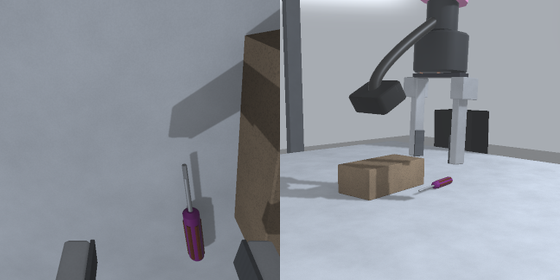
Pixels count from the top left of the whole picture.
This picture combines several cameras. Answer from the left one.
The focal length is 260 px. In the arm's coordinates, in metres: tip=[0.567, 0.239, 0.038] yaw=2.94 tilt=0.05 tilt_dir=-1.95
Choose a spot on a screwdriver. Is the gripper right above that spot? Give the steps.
Screwdriver: pixel (192, 224)
Where the gripper would land: (155, 179)
Offset right in the image ≈ 0.024 m
Offset up in the image ≈ -0.030 m
Image right, in the arm's axes = (cos(yaw), sin(yaw)) = (cos(2.94), sin(2.94)) = (-0.980, 0.200)
Image up, in the arm's axes = (-sin(yaw), cos(yaw)) = (-0.200, -0.980)
Move = offset right * image right + offset up * image up = 0.024 * (-0.980, 0.200) + (-0.030) * (-0.200, -0.980) = (-0.018, 0.034) m
New position = tip + move = (0.567, 0.239) + (-0.018, 0.034) = (0.549, 0.273) m
Length of the move = sqrt((-0.018)^2 + 0.034^2) = 0.038 m
Lined up (within 0.02 m)? 0.038 >= 0.02, so no
